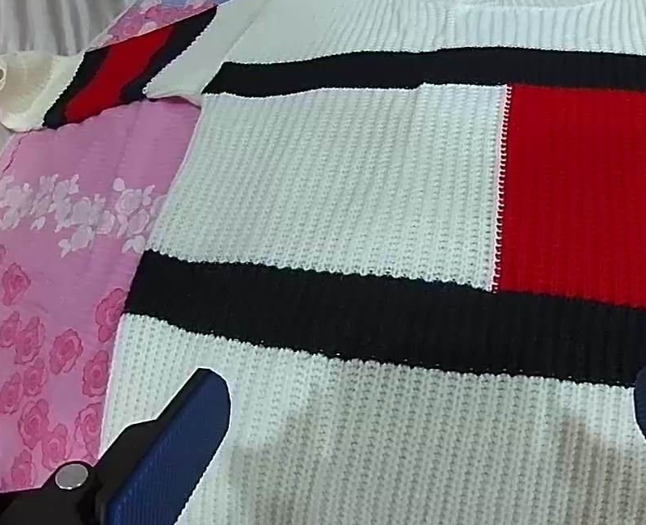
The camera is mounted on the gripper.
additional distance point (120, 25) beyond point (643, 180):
353 mm
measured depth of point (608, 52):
296 mm
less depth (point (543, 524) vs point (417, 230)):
point (543, 524)
